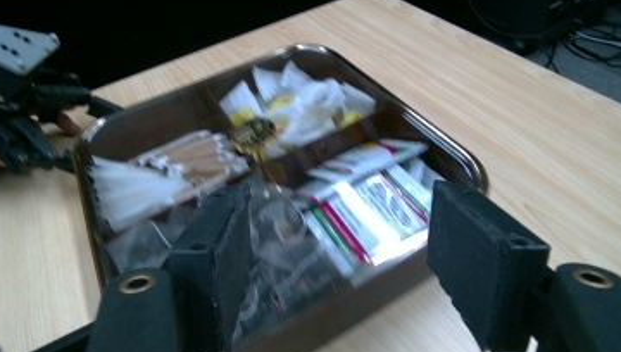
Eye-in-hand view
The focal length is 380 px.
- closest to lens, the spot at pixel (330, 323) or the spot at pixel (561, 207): The spot at pixel (330, 323)
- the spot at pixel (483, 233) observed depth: 7.5 cm
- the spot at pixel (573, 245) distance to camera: 28.1 cm
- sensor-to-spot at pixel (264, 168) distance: 28.7 cm
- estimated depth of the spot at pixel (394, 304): 26.1 cm
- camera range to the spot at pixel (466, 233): 8.2 cm
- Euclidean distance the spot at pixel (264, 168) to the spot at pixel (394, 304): 13.6 cm
